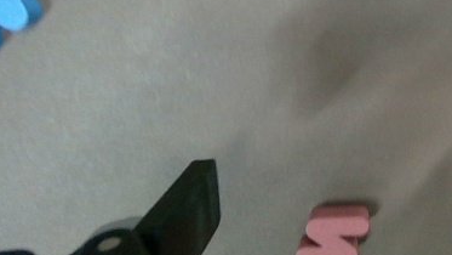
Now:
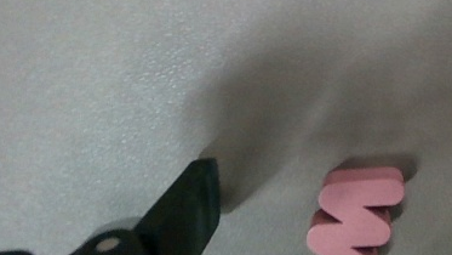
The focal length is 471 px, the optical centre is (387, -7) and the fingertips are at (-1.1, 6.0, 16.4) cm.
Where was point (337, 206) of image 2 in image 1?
[319, 234]
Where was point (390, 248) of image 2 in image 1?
out of view
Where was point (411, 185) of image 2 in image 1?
[374, 220]
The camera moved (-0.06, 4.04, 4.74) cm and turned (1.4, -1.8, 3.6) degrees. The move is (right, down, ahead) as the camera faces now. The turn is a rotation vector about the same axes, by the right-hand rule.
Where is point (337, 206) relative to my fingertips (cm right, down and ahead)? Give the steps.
Same point in image 1: (319, 234)
Lens distortion: small
With the camera's turn undone = (319, 234) rotated by (-1.4, 1.8, -3.6) degrees = (349, 251)
Disparity in y = 251 - 206 = 45 px
Pixels from centre = 251 - (-7) = 258 px
Depth = (focal length × move down - pixels from centre × move ahead) / disparity = (471 × 4.04 - 258 × 4.74) / 45 = (1902.84 - 1222.92) / 45 = 679.92 / 45 = 15.1 cm
Right of the camera = (x - centre x) × depth / focal length = (337 - 387) × 15.1 / 471 = -1.6 cm
Down from the camera = (y - centre y) × depth / focal length = (206 - (-7)) × 15.1 / 471 = 6.8 cm
Offset = (right, down, depth) - fingertips = (-1.6, 6.8, 15.1) - (-1.1, 6.0, 16.4) = (-0.5, 0.8, -1.3) cm
Is that point where the fingertips would close? yes
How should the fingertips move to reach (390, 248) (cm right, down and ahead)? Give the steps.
Same point in image 1: out of view, so can't triangulate
Depth by eye ≈ 15.1 cm
Right of the camera = (x - centre x) × depth / focal length = (390 - 387) × 15.1 / 471 = 0.1 cm
Down from the camera = (y - centre y) × depth / focal length = (248 - (-7)) × 15.1 / 471 = 8.2 cm
Offset = (right, down, depth) - fingertips = (0.1, 8.2, 15.1) - (-1.1, 6.0, 16.4) = (1.2, 2.2, -1.3) cm
Is that point where the fingertips would close? no
